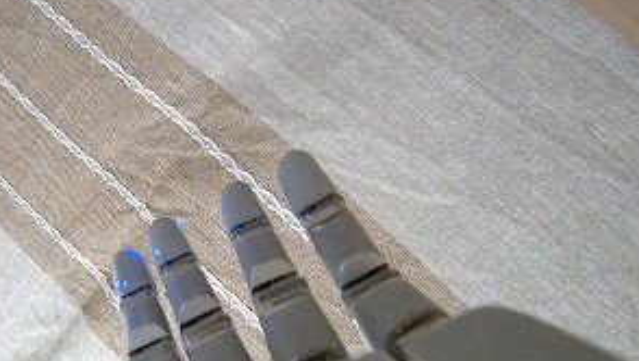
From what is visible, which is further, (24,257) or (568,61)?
(24,257)

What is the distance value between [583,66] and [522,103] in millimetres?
46

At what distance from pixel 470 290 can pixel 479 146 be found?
0.394ft

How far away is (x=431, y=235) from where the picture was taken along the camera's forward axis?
1.658 feet

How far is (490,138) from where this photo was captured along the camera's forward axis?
501 mm

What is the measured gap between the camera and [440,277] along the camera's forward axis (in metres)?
0.504

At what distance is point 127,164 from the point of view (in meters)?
0.561

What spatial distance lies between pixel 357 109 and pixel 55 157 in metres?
0.375

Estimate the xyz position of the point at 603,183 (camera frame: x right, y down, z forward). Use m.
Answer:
(0.222, 0.009, 0.489)

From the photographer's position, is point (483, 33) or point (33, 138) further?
point (33, 138)

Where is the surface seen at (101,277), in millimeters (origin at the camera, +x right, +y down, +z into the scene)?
(-276, 110, 568)

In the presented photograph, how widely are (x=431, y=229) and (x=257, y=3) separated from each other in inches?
10.70

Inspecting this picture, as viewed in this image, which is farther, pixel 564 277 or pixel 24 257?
pixel 24 257

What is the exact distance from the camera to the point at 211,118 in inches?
21.36

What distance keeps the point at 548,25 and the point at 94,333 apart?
21.54 inches

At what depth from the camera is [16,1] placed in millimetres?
579

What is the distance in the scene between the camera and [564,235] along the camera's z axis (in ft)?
1.612

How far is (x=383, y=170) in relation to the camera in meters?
0.512

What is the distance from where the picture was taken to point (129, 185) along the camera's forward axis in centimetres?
56.0

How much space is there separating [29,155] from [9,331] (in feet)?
0.794

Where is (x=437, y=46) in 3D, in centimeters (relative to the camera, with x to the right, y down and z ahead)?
(9.7, -10.5, 50.7)
